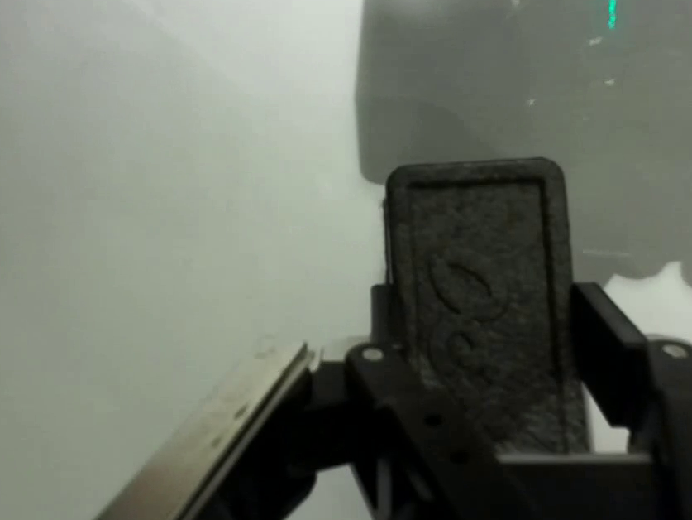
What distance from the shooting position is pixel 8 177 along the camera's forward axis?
352mm

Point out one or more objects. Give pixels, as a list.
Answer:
- duster (479,243)

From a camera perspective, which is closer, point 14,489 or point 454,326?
point 454,326

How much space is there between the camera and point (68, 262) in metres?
0.35

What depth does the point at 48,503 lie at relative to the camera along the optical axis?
0.36m

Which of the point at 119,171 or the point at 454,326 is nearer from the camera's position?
the point at 454,326

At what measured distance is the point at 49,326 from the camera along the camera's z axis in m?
0.35

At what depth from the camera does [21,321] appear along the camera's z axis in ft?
1.16

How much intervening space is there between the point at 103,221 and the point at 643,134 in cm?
29.2

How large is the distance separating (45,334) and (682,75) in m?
0.37

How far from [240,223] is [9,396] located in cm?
16.7

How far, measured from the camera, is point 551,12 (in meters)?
0.30

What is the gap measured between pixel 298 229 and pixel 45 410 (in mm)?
179

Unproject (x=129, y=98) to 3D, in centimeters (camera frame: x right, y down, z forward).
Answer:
(-11.7, -8.8, 33.9)

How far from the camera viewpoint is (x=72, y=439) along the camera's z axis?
0.35m

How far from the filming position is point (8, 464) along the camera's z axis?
0.36m

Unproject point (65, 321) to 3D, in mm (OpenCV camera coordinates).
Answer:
(-156, 35, 351)
